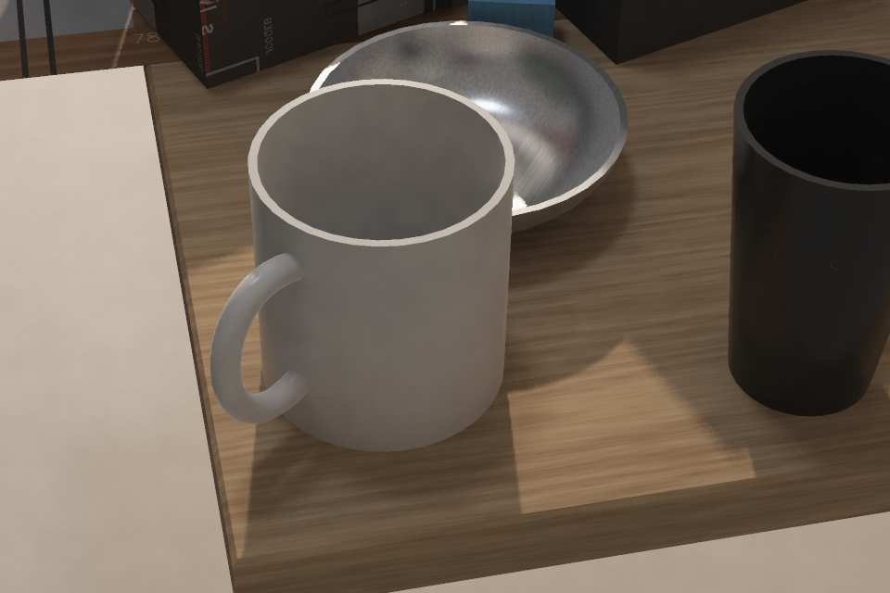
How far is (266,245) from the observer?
61.9 centimetres

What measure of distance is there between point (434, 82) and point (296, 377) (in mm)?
194

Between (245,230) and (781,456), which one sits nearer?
(781,456)

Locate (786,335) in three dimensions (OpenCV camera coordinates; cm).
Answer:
(11.5, 1.3, 64.5)

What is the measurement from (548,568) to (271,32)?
695mm

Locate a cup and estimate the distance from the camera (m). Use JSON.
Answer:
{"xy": [810, 231], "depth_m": 0.605}

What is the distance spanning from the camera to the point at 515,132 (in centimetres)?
78.2

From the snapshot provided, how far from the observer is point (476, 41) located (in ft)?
2.600

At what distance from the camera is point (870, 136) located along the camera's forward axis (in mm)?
654

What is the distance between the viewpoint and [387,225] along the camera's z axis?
2.290 ft

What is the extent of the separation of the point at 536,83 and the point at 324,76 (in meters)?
0.090

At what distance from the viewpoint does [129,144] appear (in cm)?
176.8

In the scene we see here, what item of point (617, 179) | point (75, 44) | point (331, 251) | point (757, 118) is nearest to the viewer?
point (331, 251)

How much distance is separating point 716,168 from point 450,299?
0.648 feet

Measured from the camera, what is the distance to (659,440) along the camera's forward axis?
663 mm

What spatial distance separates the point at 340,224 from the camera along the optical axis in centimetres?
69.3

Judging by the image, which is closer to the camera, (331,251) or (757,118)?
(331,251)

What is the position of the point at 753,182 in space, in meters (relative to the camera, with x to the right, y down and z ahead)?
(0.099, -0.036, 0.611)
